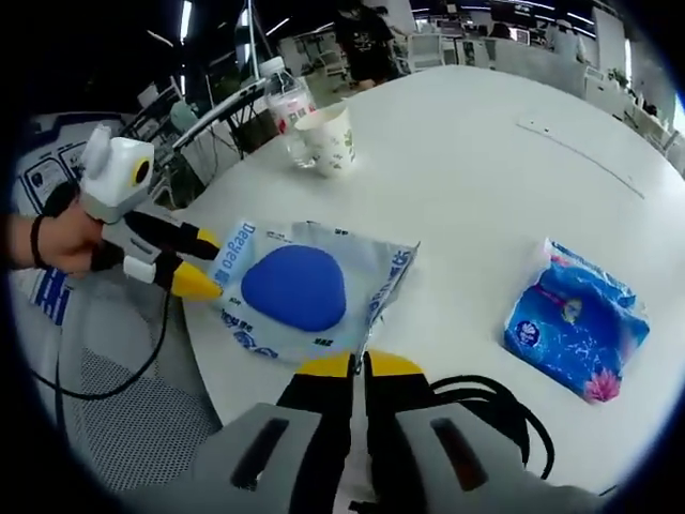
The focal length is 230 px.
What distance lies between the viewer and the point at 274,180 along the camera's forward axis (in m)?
0.333

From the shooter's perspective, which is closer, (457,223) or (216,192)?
(457,223)

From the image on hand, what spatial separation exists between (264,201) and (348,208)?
13.8 centimetres

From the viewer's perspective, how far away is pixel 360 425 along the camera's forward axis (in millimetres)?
115

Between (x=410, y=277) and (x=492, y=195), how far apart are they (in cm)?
13.1

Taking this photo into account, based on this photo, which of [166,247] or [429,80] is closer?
[166,247]

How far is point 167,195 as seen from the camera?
1.420 metres

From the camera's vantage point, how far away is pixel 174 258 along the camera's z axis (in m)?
0.153

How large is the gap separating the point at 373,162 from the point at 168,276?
0.270 meters

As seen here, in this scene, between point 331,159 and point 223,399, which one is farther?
point 331,159

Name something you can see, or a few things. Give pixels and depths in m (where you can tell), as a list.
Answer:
- package (294, 291): 0.183 m
- coiled black cable (487, 401)
- blue tissue pack (578, 327)

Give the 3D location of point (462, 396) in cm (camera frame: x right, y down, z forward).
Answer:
(6.8, 9.1, 10.7)

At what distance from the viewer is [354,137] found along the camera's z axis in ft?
1.146

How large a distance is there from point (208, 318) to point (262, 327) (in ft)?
0.283

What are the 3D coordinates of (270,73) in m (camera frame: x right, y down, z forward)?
(-0.107, -0.229, 0.211)

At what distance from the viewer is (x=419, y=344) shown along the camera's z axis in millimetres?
140

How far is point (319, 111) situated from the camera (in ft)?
0.849

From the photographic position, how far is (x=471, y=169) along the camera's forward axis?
0.753 ft
